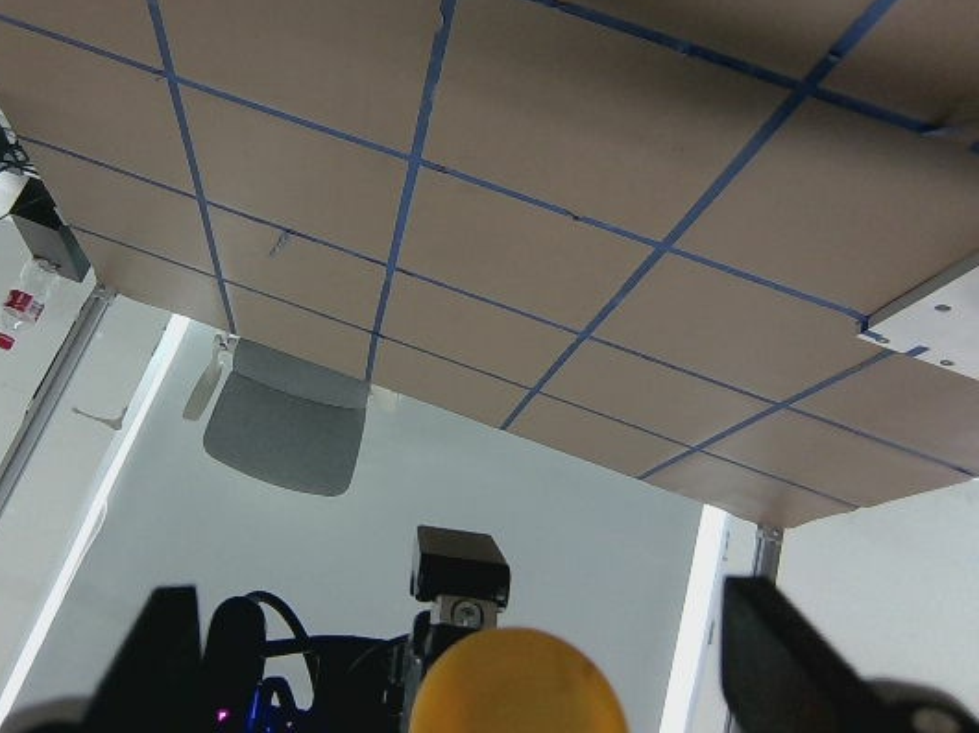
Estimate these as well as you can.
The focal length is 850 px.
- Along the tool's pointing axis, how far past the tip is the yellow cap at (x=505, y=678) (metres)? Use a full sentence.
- Along the tool axis, the yellow cap at (x=505, y=678) sits beyond the tool tip by 0.020 metres.
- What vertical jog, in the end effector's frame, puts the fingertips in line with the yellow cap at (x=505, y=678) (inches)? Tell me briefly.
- Move 1.0 inches down.
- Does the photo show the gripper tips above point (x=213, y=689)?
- Yes.
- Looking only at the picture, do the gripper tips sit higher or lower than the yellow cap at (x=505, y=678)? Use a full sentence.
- In the picture, the gripper tips appear higher than the yellow cap at (x=505, y=678).
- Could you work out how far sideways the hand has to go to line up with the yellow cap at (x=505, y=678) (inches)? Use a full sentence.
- Taken left-right from the claw, the yellow cap at (x=505, y=678) is located 0.5 inches right.
